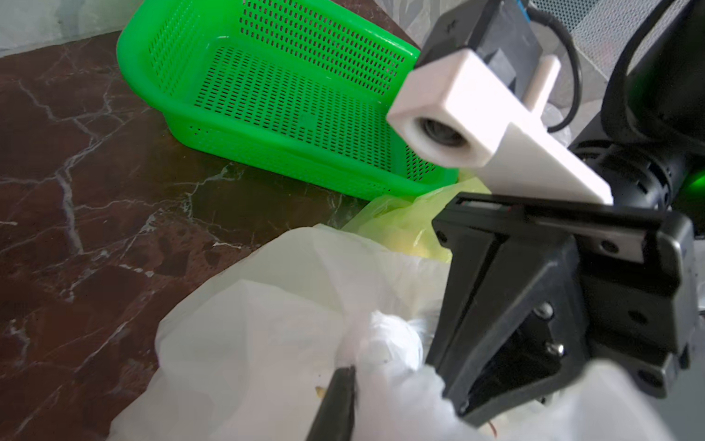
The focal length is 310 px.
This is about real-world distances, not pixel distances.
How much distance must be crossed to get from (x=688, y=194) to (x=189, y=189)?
0.41 metres

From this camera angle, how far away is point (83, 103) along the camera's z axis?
1.139 feet

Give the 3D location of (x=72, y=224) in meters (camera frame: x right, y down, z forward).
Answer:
(-0.251, 0.002, 0.300)

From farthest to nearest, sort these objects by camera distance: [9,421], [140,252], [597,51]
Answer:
[597,51], [140,252], [9,421]

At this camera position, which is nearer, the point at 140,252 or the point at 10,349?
the point at 10,349

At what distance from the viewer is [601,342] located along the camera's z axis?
0.409 ft

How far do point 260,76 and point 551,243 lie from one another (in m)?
0.45

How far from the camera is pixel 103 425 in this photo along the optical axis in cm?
25.4

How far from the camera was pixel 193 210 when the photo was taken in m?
0.35

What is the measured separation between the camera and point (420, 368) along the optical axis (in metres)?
0.10

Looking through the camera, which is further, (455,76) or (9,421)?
(9,421)

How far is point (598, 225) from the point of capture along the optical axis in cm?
11.4

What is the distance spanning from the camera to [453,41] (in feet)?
0.30

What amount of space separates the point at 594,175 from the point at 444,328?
7.9 cm

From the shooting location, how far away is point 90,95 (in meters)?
0.35

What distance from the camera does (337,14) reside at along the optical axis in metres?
0.44

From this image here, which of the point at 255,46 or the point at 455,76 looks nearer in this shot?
the point at 455,76

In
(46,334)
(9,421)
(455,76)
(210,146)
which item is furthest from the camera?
(210,146)

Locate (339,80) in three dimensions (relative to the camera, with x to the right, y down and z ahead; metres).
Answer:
(-0.020, -0.218, 0.514)

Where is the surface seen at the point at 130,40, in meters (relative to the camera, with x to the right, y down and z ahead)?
(-0.197, -0.151, 0.287)

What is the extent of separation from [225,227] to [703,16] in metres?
0.37

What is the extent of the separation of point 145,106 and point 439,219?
37.5cm

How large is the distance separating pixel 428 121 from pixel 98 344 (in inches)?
12.24
